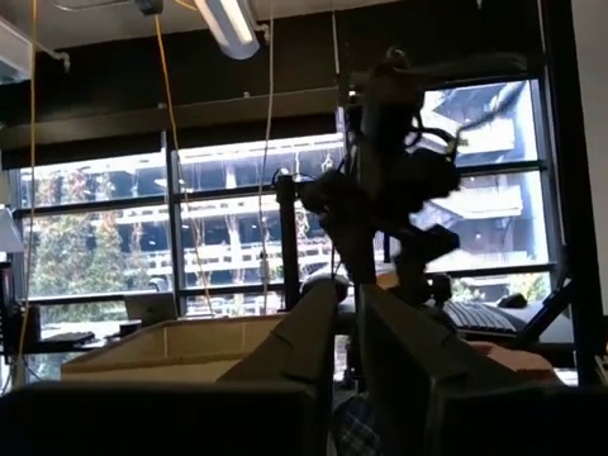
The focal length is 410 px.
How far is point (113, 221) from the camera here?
331.2 cm

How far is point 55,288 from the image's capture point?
130.45 inches

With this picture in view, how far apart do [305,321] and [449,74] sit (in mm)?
3282

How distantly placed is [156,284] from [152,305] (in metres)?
0.174

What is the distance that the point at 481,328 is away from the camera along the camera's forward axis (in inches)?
34.96

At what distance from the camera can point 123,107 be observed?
10.448 ft

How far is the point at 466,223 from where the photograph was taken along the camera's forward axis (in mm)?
3115

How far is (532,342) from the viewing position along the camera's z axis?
2.444 feet

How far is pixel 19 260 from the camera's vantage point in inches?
127.21

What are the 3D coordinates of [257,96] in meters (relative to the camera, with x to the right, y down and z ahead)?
(-0.352, -0.993, 3.111)

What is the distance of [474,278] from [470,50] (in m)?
1.667

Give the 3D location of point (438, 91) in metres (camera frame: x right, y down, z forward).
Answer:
(1.014, -1.024, 3.101)

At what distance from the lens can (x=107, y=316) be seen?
10.739 feet

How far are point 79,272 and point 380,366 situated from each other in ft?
12.294

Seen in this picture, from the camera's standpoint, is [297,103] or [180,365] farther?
[297,103]

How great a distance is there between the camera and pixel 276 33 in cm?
311.1

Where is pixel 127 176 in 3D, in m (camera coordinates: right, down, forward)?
(-1.438, -0.416, 3.307)

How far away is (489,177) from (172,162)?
2.468 metres

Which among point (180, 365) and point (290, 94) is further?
point (290, 94)

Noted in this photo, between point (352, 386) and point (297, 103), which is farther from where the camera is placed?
point (297, 103)

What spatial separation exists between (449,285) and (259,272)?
2.307m
